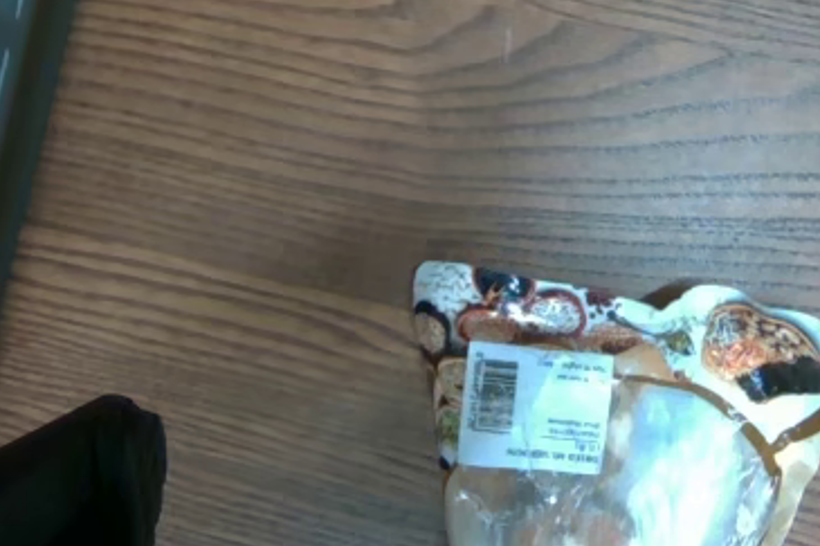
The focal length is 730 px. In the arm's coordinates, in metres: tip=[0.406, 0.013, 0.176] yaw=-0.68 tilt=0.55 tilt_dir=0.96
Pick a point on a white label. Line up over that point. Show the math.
White label: at (535, 392)
Where the gripper would land: (519, 324)
Gap right in the image ≈ 0.006 m
Gap up in the image ≈ -0.021 m
Image right, in the arm's axes = (cos(yaw), sin(yaw)) = (cos(-0.68), sin(-0.68)) = (0.778, -0.629)
Image up, in the arm's axes = (-sin(yaw), cos(yaw)) = (0.629, 0.778)
Move = gap right × image right + gap up × image up = 0.006 × (0.778, -0.629) + (-0.021) × (0.629, 0.778) = (-0.009, -0.020) m
Goal = tip + move = (0.406, 0.013) + (-0.009, -0.020) = (0.397, -0.007) m
Length of the move = √((-0.009)² + (-0.020)²) = 0.022 m
Lined up to begin with (within 0.02 m)? 0.022 ≥ 0.02, so no
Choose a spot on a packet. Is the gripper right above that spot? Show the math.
Packet: at (630, 414)
Where the gripper would land: (519, 324)
Gap right in the image ≈ 0.038 m
Gap up in the image ≈ -0.030 m
Image right, in the arm's axes = (cos(yaw), sin(yaw)) = (cos(-0.68), sin(-0.68)) = (0.778, -0.629)
Image up, in the arm's axes = (-sin(yaw), cos(yaw)) = (0.629, 0.778)
Move = gap right × image right + gap up × image up = 0.038 × (0.778, -0.629) + (-0.030) × (0.629, 0.778) = (0.011, -0.047) m
Goal = tip + move = (0.406, 0.013) + (0.011, -0.047) = (0.417, -0.034) m
Length of the move = √(0.011² + (-0.047)²) = 0.048 m
Lined up (within 0.02 m)? 0.048 ≥ 0.02, so no
